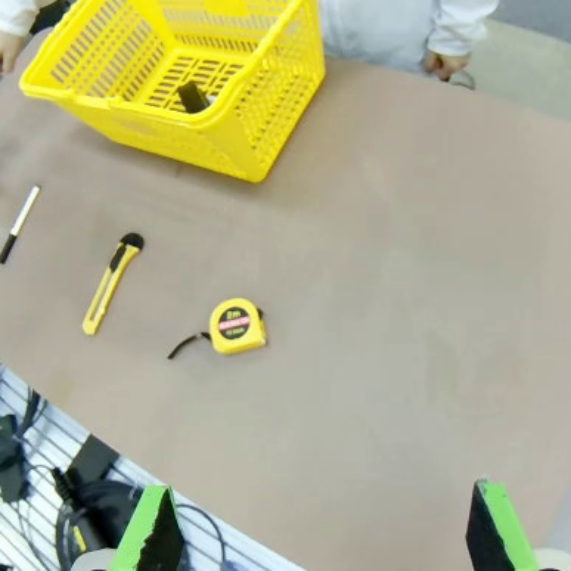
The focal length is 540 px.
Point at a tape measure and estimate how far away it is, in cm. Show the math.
Pixel: (235, 328)
Edge pixels: (215, 308), (218, 351)
Apparent size = sqrt((218 - 215)**2 + (351 - 308)**2) = 43 px
True size ~ 4.9 cm
Distance = focal length * true size / apparent size = 540 * 4.9 / 43 = 61.5 cm
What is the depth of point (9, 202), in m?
0.778
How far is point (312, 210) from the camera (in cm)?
62.7
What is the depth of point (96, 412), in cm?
63.2
